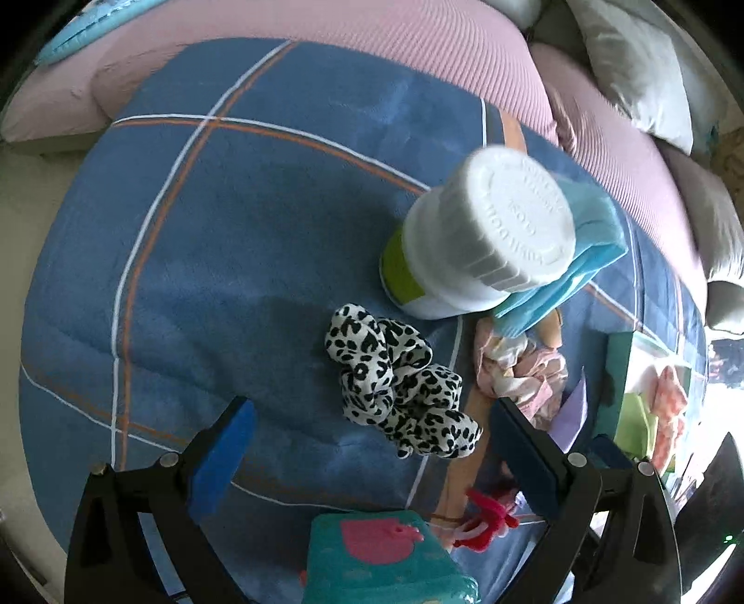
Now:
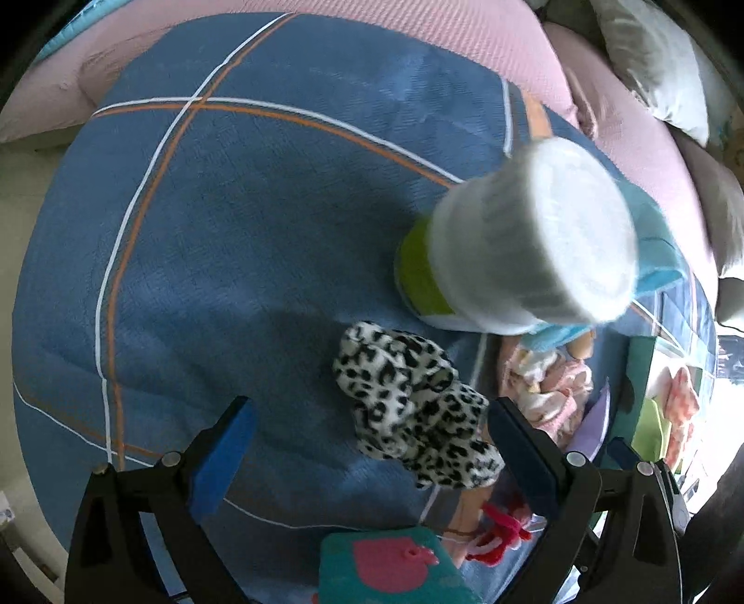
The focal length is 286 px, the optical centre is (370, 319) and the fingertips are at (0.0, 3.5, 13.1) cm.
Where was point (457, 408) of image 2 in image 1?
[433, 382]
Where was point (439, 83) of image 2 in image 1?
[423, 107]
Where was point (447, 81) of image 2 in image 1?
[430, 105]
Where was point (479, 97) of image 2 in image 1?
[458, 118]
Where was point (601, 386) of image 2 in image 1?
[579, 377]
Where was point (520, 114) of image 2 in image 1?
[497, 132]
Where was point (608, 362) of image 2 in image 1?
[586, 356]
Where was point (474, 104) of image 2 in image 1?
[454, 124]
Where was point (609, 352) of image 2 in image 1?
[586, 347]
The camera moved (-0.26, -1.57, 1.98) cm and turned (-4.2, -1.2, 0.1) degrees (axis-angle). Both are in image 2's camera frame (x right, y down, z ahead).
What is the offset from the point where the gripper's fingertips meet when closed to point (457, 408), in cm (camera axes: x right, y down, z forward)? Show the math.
Match in image 1: (433, 382)
Lens distortion: small
Without the rotation = (433, 382) rotated by (4.2, 1.2, -0.1) degrees = (439, 360)
Parallax in y = 360 - 408 = -48 px
Pixels from centre = 360 - 319 = 41 px
Depth = (focal length * move down - pixels from centre * move ahead) / parallax = (286 * (-1.57) - 41 * 1.98) / (-48) = (-449.02 - 81.18) / (-48) = -530.2 / (-48) = 11.0 cm
Right of the camera: about 3.6 cm
Down from the camera: about 3.7 cm
Offset = (right, down, depth) - fingertips = (3.6, 3.7, 11.0) - (0.0, 3.5, 13.1) = (3.6, 0.2, -2.1) cm
Would closing now pinch that exact spot? maybe
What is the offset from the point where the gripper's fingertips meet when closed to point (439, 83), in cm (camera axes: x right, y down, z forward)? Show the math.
Match in image 1: (423, 107)
Lens distortion: too large to triangulate
Depth by eye: about 13.6 cm
Right of the camera: about 4.5 cm
Down from the camera: about -15.5 cm
Offset = (right, down, depth) - fingertips = (4.5, -15.5, 13.6) - (0.0, 3.5, 13.1) = (4.5, -19.0, 0.5) cm
Would closing now pinch that exact spot? no
